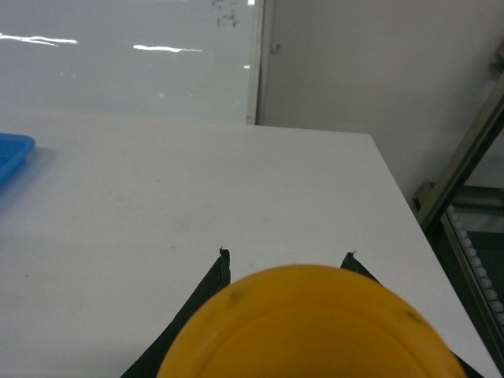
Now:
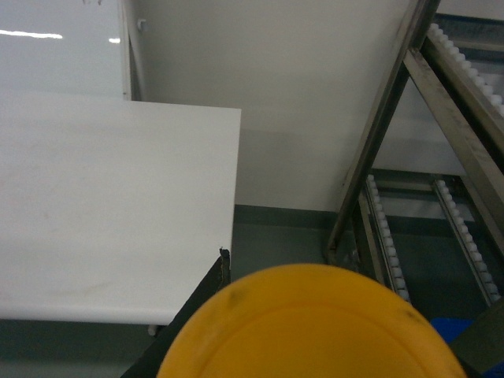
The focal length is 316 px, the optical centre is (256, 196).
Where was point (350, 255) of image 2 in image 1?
hidden
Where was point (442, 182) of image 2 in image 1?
out of view
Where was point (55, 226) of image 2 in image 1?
hidden
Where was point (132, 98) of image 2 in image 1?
[255, 122]
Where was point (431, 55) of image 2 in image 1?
out of view
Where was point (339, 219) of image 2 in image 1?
hidden
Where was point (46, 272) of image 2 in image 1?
hidden
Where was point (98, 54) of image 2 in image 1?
[225, 78]
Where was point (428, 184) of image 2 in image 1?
[499, 200]
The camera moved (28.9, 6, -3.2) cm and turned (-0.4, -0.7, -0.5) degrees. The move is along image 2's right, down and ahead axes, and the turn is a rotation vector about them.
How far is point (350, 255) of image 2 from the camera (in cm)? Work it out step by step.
In image 1: hidden, so can't triangulate
Depth by eye ≈ 129.8 cm
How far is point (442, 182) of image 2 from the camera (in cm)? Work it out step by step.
In image 1: out of view, so can't triangulate
Depth by eye ≈ 122.3 cm
